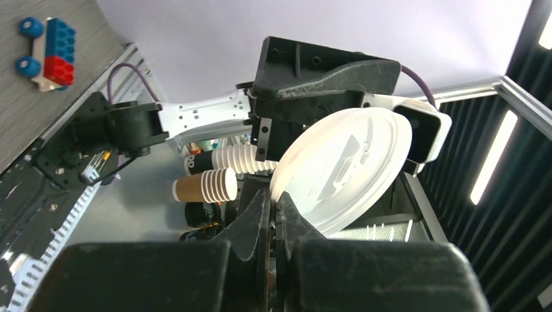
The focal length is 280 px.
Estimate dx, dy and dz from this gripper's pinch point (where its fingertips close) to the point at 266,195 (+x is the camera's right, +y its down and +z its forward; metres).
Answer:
(-0.002, -0.001, -0.026)

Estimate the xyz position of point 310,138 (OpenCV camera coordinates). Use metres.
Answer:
(0.017, -0.009, 0.136)

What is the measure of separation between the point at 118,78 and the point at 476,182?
3.438 metres

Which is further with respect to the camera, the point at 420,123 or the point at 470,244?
the point at 470,244

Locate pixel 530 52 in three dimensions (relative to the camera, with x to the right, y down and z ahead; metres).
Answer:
(1.914, -0.790, 2.096)

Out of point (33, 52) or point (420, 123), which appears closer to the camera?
point (420, 123)

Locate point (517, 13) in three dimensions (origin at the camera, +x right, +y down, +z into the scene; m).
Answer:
(0.549, -0.327, 0.632)

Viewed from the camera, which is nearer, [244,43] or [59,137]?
[59,137]

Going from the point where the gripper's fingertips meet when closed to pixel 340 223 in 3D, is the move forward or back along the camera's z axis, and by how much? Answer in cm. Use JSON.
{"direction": "forward", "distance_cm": 2.6}

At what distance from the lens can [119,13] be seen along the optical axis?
0.631 metres

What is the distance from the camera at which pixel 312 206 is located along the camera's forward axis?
0.573ft

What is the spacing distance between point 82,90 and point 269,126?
45.1cm

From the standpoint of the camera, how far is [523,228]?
256.0 cm

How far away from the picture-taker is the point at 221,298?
3.5 cm

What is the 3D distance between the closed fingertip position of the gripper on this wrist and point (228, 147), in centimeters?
70.3

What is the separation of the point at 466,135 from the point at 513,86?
2.723 metres

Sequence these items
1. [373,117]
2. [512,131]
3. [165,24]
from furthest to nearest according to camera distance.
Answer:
[512,131] → [165,24] → [373,117]

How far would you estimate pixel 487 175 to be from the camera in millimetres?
2801

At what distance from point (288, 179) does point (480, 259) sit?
3.829m

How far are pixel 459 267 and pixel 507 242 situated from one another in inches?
141.85

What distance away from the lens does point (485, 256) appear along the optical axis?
299.5 cm

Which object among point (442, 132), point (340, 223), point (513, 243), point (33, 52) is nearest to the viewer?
point (340, 223)

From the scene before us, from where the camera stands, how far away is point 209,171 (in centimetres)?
75.5

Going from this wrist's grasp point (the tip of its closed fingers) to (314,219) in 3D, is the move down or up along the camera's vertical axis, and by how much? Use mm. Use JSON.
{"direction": "down", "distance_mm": 21}

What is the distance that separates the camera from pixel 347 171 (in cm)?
17.0

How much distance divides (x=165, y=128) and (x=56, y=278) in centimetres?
46.9

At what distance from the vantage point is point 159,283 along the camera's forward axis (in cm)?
3.1
